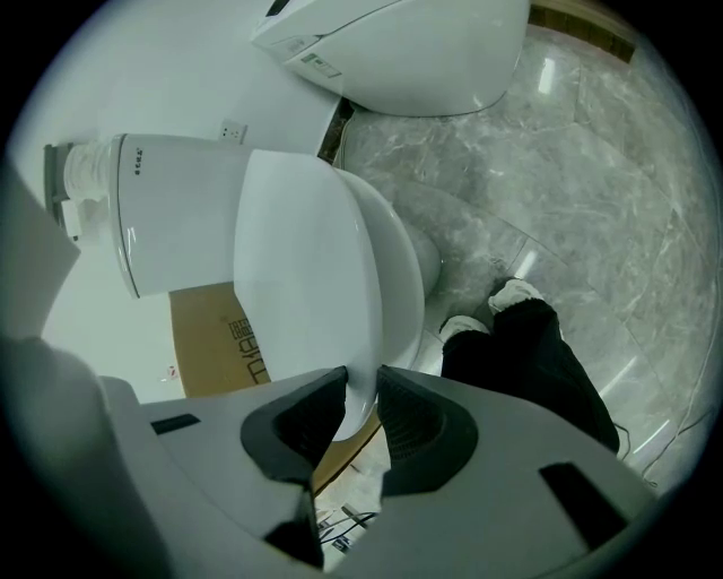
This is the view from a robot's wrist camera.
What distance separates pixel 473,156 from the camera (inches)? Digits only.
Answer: 14
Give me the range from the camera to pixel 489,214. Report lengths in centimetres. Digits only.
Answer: 38
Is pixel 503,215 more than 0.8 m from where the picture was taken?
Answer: No
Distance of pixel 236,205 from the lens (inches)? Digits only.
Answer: 12
